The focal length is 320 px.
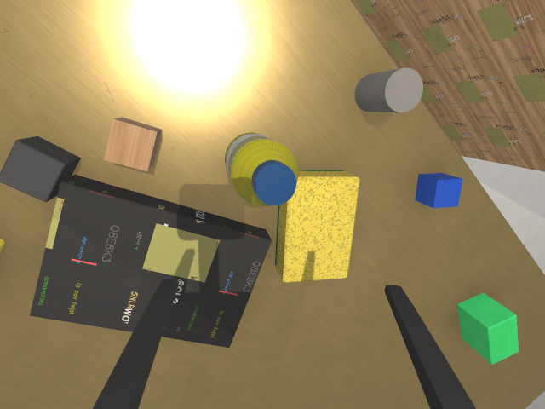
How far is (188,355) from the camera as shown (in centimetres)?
37.7

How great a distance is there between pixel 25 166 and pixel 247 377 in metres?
0.34

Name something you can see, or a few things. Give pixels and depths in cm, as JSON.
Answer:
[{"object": "sponge", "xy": [317, 227], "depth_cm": 31.8}, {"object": "cube", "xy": [132, 144], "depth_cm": 26.4}, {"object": "block", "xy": [37, 167], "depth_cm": 25.2}, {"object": "bottle", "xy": [261, 169], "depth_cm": 21.3}, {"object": "book", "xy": [140, 250], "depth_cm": 29.4}, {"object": "cylinder", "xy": [389, 91], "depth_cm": 27.3}]

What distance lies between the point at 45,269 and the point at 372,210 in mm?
337

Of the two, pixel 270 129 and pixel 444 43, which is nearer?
pixel 270 129

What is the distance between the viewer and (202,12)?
277mm

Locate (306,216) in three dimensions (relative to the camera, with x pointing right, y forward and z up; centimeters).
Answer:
(3.3, 31.2, -1.1)

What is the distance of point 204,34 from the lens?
28.2 cm

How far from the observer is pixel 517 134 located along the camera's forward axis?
2.642 feet

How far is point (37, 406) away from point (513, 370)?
681 mm

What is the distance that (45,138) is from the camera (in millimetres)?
280

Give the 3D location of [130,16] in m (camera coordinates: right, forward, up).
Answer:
(-0.120, 0.267, 0.159)

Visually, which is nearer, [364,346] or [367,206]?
[367,206]

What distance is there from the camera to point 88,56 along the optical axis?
0.882 feet

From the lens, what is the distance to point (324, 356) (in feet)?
1.38

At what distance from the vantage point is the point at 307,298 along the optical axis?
389mm

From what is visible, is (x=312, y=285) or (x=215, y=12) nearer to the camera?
(x=215, y=12)

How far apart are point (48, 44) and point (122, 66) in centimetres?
5.7
